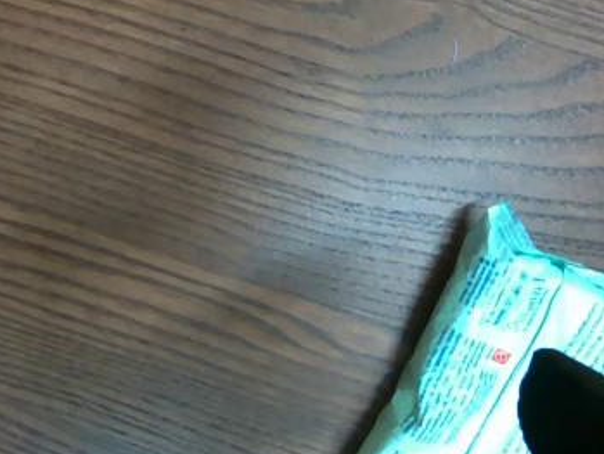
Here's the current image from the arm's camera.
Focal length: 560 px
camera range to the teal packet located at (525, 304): 7.2 inches
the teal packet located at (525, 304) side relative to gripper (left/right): Right
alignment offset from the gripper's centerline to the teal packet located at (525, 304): 3.6 inches to the right, 1.8 inches down
